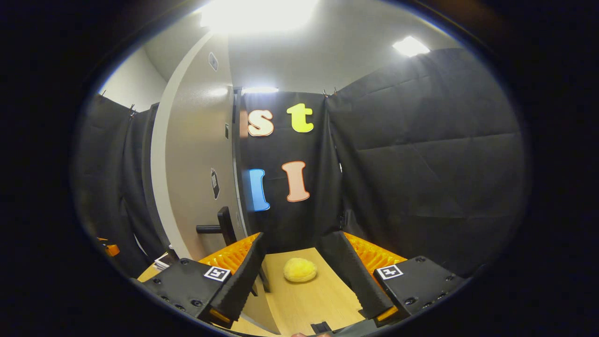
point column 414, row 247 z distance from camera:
19.4 in.
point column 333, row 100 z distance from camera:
43.6 in.
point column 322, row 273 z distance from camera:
24.9 in.
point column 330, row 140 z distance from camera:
45.0 in.
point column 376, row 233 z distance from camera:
29.6 in.
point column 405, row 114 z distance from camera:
22.3 in.
